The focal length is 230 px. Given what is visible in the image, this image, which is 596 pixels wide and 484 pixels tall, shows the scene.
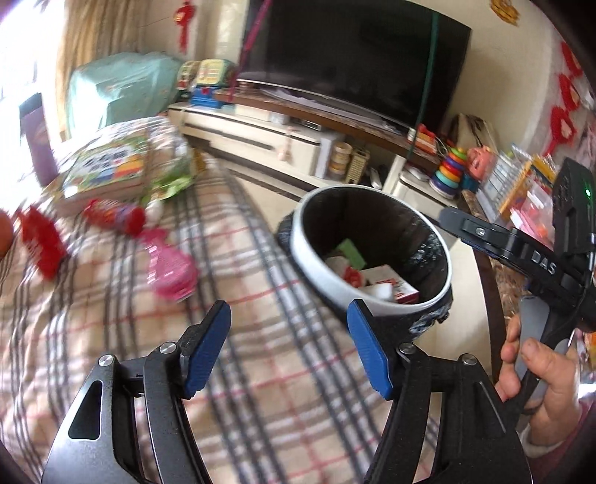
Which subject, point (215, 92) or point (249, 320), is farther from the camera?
point (215, 92)

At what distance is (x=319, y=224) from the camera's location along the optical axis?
0.309m

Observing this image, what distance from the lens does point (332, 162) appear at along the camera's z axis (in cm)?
107.7

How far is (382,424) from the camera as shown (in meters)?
0.126

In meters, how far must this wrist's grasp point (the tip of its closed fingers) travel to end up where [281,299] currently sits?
0.062

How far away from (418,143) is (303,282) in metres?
0.982

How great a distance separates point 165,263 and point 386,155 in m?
1.325

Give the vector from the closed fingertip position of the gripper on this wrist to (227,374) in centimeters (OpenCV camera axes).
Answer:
(-4.3, 5.8, 1.2)

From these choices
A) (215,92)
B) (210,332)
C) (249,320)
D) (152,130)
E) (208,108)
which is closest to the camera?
(210,332)

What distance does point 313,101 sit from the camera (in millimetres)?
1006

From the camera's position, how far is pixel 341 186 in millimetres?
305

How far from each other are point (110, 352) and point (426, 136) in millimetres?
1200

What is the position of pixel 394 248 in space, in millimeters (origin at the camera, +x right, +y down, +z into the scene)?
(166, 6, 329)

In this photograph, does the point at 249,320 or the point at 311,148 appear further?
the point at 311,148

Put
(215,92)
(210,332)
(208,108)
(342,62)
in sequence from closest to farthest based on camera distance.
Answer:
(210,332) → (342,62) → (215,92) → (208,108)

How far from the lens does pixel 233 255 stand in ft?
0.719

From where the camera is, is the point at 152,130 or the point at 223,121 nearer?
the point at 152,130

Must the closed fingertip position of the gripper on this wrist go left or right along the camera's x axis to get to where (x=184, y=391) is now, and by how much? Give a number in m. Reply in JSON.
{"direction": "left", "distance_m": 0.033}

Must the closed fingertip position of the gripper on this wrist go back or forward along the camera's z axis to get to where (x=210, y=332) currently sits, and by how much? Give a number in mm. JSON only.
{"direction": "back", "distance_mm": 44}

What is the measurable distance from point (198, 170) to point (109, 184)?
133 millimetres

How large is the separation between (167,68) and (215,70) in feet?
1.384

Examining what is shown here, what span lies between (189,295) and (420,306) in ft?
0.653

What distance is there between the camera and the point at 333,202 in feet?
1.031

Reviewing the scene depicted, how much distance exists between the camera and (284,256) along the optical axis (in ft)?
0.741

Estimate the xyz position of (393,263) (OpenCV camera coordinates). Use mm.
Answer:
(164, 29, 328)

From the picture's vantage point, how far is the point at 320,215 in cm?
30.4

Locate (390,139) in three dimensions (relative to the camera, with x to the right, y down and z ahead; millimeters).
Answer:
(463, -471, 873)
